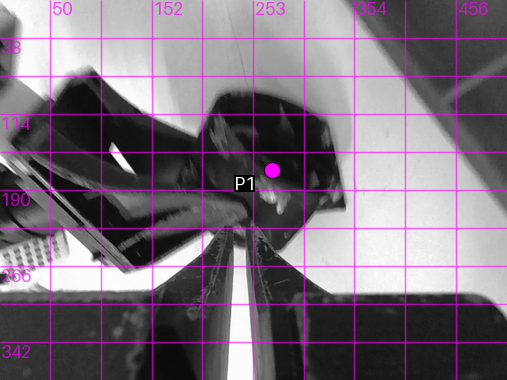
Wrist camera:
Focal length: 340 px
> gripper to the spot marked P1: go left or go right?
right
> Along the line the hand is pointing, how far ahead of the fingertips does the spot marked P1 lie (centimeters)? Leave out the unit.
4.9
